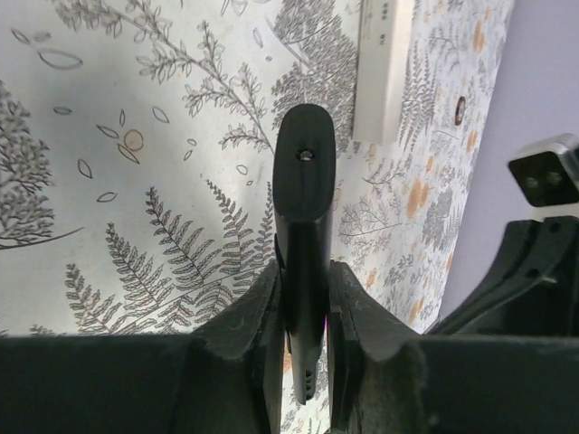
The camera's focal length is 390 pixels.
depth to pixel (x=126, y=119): 13 cm
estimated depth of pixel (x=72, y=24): 11 cm
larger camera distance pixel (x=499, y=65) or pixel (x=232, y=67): pixel (x=499, y=65)
